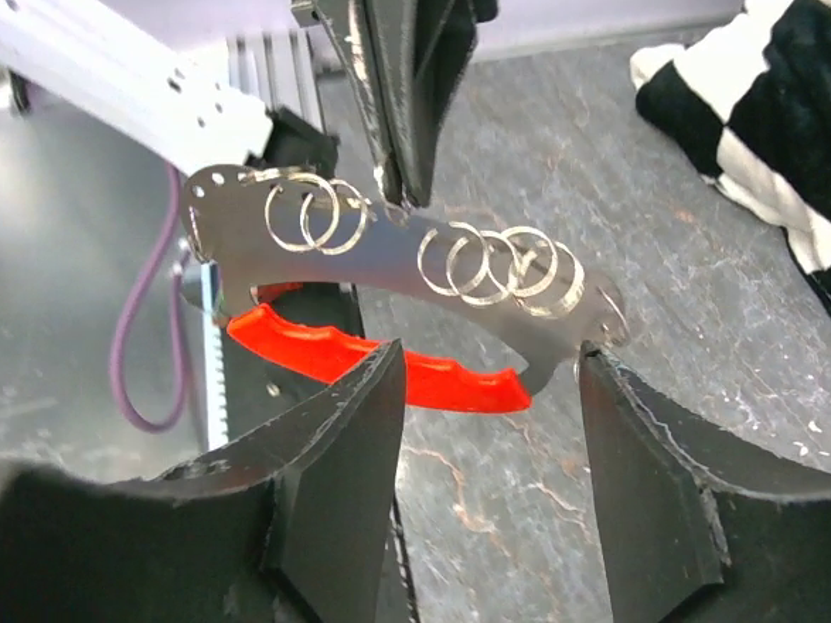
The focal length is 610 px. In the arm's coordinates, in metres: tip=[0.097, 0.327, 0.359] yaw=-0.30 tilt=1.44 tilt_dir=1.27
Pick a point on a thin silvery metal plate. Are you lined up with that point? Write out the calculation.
Thin silvery metal plate: pixel (239, 225)
Where the gripper would land, going straight down: (466, 559)
Gap right in the image ≈ -0.078 m
Gap up in the image ≈ 0.052 m
Image right, in the arm's axes = (cos(yaw), sin(yaw)) = (cos(-0.30), sin(-0.30)) = (0.955, -0.296)
Image up, in the arm's axes = (-sin(yaw), cos(yaw)) = (0.296, 0.955)
Move = gap right · image right + gap up · image up = -0.078 · (0.955, -0.296) + 0.052 · (0.296, 0.955) = (-0.059, 0.073) m
New position = tip + move = (0.097, 0.327) + (-0.059, 0.073) = (0.038, 0.400) m
Length of the move = √((-0.059)² + 0.073²) = 0.094 m
Lined up (within 0.02 m)? 0.094 ≥ 0.02, so no
